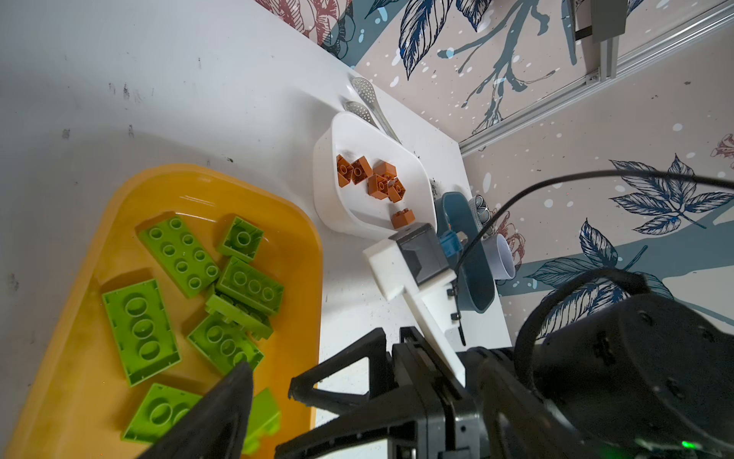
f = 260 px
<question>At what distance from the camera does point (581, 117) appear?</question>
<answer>73.8 centimetres</answer>
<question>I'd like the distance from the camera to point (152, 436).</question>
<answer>18.2 centimetres</answer>
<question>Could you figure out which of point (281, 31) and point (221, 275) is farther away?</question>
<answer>Point (281, 31)</answer>
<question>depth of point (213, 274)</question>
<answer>23.4 centimetres</answer>
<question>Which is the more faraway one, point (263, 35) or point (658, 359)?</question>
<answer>Point (263, 35)</answer>
